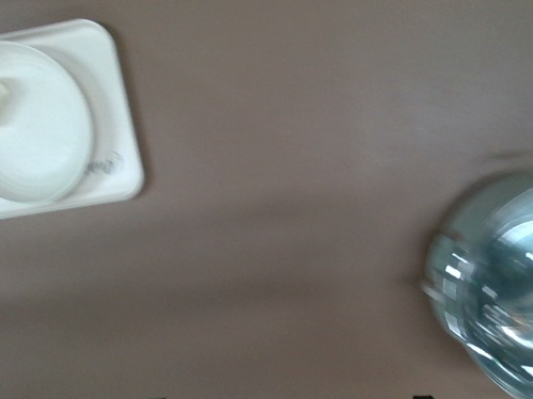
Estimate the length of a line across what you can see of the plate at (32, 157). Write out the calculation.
Physical span ≈ 19.5 cm
Opposite edges: (34, 48), (34, 201)
Apparent span = 201 - 48 = 153 px
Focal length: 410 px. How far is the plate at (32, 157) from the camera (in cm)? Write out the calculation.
Distance = focal length · physical span / apparent span = 410 · 19.5 / 153 = 52.3 cm
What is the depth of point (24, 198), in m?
0.56
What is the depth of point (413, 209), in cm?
51.6
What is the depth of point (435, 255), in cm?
49.2
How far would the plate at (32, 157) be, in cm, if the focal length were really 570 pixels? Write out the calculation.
Distance = focal length · physical span / apparent span = 570 · 19.5 / 153 = 72.6 cm
